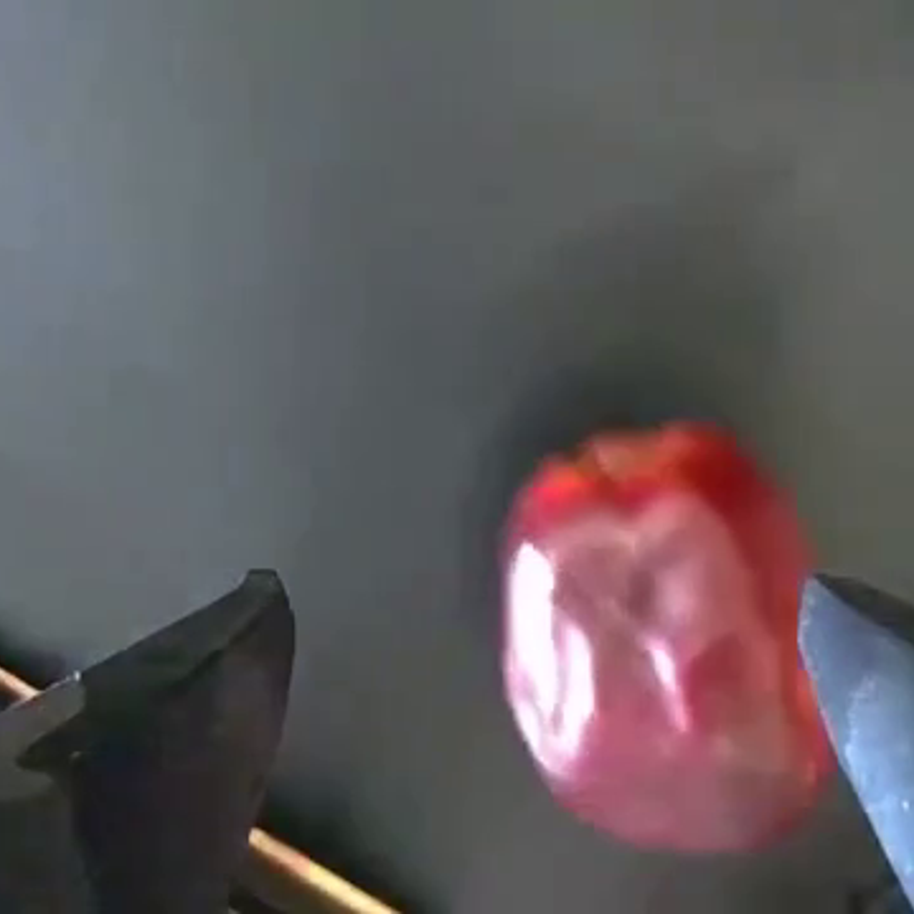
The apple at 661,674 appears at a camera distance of 15 centimeters.
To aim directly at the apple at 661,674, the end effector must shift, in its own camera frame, down.
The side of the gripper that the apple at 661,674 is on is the right.
